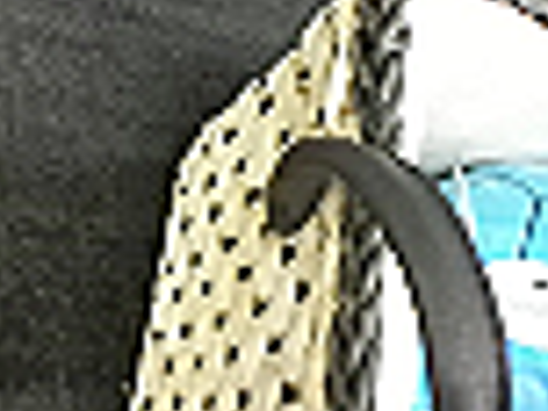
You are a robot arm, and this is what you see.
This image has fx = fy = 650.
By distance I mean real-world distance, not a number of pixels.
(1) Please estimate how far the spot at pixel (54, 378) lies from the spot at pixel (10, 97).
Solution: 5.3 inches
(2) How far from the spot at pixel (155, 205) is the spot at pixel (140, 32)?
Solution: 3.7 inches
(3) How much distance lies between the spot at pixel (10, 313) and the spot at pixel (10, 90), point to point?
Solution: 4.2 inches
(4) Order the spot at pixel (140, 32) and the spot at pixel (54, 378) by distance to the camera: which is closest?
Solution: the spot at pixel (54, 378)
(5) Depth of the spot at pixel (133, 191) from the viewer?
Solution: 13.0 inches
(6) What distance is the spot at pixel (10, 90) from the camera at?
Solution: 12.4 inches
